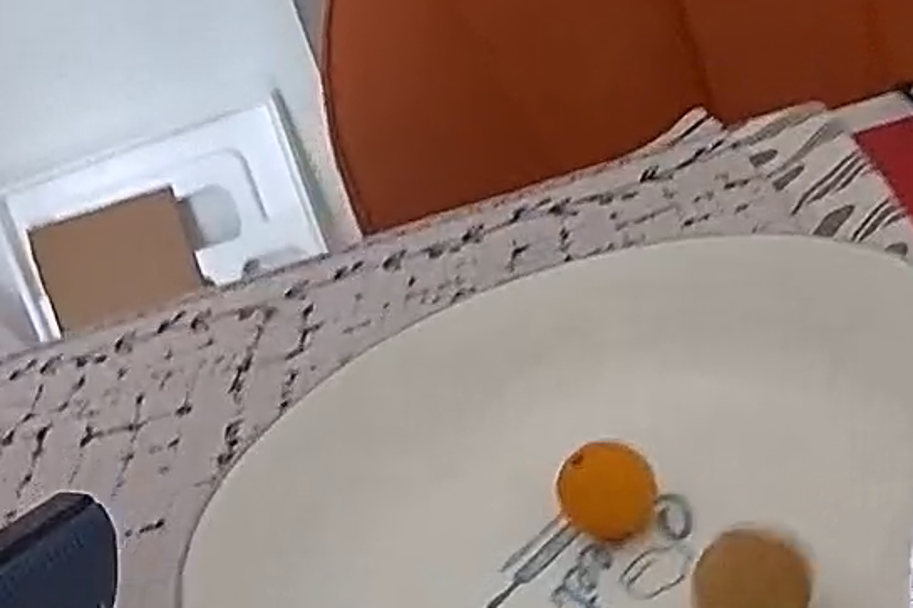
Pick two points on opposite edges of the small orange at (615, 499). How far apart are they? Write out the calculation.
Physical span: about 2.6 cm
Endpoints: (571, 455), (643, 527)
Span in pixels = sqrt((643 - 571)^2 + (527 - 455)^2) = 102 px
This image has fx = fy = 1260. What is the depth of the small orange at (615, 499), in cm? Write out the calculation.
Distance from the camera = focal length * physical span / span in pixels = 1260 * 2.6 / 102 = 32.1 cm
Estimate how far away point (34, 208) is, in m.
1.768
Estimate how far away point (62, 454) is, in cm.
44.9
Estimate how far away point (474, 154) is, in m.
0.750
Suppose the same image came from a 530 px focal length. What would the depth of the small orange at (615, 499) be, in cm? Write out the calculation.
Distance from the camera = focal length * physical span / span in pixels = 530 * 2.6 / 102 = 13.5 cm
